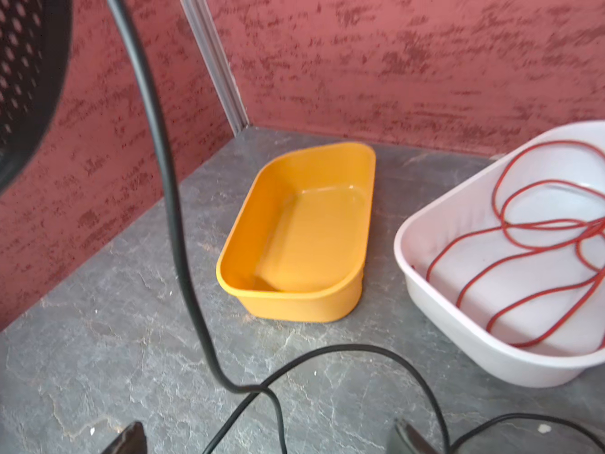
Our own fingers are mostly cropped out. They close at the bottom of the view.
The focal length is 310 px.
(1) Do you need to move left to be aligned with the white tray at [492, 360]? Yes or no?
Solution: no
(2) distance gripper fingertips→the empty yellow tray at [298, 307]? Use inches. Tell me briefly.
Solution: Roughly 8.4 inches.
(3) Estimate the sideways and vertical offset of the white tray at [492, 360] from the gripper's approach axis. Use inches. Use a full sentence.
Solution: It's 6.6 inches to the right and 2.7 inches down in the gripper's frame.
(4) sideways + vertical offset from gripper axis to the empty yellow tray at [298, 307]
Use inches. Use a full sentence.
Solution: The gripper should go 1.5 inches to the right and 3.3 inches down.
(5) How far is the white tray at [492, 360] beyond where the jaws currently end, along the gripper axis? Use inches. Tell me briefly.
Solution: 4.2 inches.
